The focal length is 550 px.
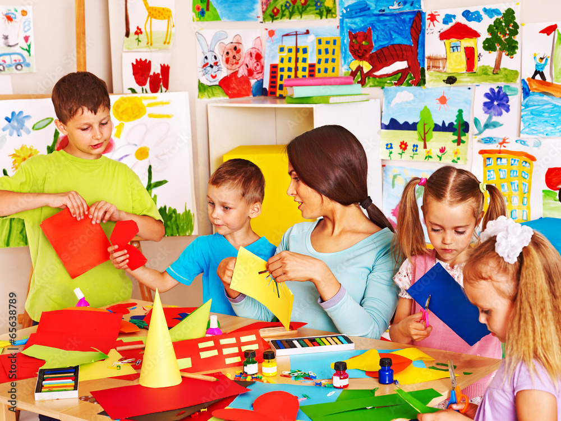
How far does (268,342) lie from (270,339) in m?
0.04

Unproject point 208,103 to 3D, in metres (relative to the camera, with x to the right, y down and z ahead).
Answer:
(-0.38, -0.56, 2.86)

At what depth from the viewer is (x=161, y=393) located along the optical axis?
1.12 m

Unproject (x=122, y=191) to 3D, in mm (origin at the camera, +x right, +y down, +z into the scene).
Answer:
(-588, -72, 2035)

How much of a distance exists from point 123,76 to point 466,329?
2.14 m

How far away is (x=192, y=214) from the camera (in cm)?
280

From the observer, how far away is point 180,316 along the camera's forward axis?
160 centimetres

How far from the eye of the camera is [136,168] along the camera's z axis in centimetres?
268

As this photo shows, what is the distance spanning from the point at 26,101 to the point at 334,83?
1385 mm

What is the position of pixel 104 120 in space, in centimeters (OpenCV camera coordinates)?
(-61, -31, 188)

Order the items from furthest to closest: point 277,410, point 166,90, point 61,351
point 166,90, point 61,351, point 277,410

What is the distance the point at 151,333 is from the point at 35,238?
0.99 meters

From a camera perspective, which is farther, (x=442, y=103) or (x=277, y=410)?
(x=442, y=103)

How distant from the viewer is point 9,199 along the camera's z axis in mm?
1787

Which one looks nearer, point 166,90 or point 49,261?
point 49,261

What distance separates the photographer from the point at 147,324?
5.09 ft

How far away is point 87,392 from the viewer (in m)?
1.16

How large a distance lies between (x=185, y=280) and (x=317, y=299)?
1.56ft

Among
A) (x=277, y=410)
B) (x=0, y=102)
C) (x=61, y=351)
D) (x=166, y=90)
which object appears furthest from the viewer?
(x=166, y=90)

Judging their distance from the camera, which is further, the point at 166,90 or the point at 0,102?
the point at 166,90

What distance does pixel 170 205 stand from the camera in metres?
2.76

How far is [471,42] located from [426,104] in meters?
0.33

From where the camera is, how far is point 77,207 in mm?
1747
